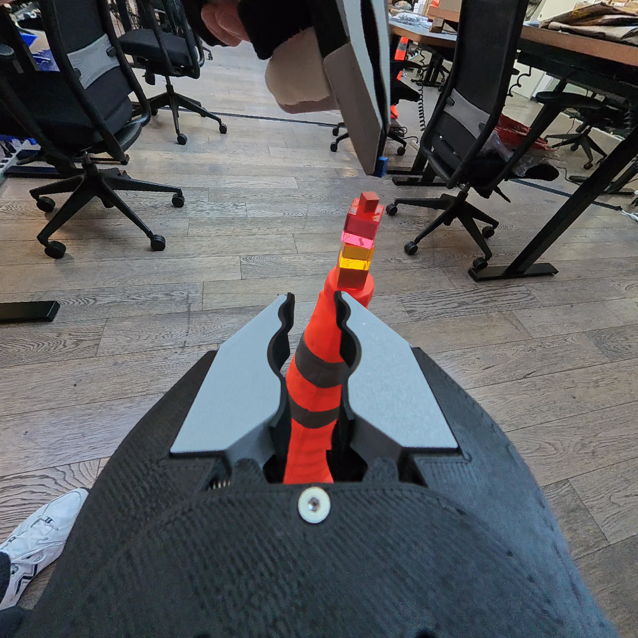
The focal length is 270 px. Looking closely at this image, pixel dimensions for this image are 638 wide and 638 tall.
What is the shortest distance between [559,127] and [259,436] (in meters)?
5.741

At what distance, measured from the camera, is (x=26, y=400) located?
79.2cm

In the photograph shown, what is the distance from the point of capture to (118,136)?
1063 millimetres

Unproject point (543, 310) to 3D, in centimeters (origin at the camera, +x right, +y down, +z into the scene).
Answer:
(112.3, -4.1, 134.1)

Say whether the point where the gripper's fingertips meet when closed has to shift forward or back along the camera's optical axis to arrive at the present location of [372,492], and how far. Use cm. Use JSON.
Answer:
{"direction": "back", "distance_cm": 10.1}

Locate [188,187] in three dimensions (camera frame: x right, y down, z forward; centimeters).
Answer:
(-79.1, -79.7, 162.8)

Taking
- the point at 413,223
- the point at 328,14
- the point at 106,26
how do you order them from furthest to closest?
the point at 413,223
the point at 106,26
the point at 328,14

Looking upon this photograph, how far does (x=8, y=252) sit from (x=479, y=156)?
2058mm

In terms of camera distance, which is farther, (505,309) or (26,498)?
(505,309)

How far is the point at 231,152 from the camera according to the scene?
2.005 meters

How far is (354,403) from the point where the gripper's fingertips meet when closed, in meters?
0.087

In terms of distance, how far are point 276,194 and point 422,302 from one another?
1.127m

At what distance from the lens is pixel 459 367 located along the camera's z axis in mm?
1065

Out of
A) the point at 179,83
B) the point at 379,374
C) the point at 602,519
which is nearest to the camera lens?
the point at 379,374

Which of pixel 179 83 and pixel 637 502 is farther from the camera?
pixel 179 83

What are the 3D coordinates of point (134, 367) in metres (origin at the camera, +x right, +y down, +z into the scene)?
(-0.617, 0.161, 0.897)

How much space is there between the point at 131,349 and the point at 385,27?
108.1 centimetres

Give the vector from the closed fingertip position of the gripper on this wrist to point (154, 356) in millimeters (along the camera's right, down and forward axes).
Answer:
(-572, 142, 778)

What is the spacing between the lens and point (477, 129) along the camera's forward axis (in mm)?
1093

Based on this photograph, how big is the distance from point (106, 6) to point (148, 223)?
30.02 inches

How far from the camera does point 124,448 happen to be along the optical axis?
2.51 inches

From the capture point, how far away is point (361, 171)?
2084 mm

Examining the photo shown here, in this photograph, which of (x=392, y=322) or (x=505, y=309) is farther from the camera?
(x=505, y=309)

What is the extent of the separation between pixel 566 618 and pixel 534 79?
24.542 feet

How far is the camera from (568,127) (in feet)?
12.492

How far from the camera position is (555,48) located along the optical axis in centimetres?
97.2

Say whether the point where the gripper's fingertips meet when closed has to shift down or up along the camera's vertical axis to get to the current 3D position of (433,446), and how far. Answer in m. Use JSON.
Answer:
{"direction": "down", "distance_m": 0.044}
